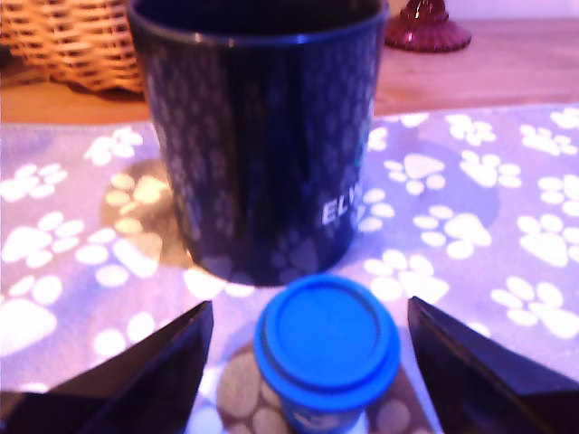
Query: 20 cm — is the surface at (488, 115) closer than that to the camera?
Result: No
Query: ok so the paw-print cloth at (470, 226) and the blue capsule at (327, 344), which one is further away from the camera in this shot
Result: The paw-print cloth
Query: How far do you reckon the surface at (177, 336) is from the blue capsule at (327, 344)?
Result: About 3.7 cm
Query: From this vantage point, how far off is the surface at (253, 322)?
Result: About 14.8 cm
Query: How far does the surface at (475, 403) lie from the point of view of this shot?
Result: About 8.6 cm
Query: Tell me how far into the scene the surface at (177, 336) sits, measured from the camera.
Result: About 10.2 cm
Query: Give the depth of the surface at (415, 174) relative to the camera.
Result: About 21.8 cm
